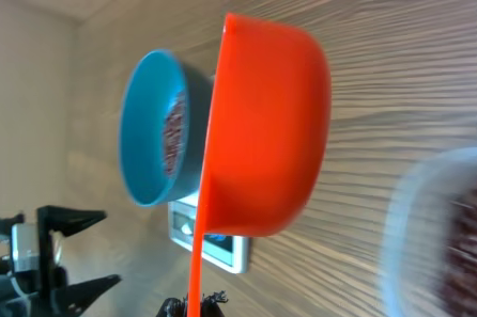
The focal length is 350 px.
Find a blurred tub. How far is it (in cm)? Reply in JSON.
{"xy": [470, 256], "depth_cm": 18.6}
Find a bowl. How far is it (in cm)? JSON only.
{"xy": [151, 128], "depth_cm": 45.2}
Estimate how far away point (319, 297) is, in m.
0.308
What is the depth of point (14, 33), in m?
0.894
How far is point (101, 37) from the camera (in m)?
0.859
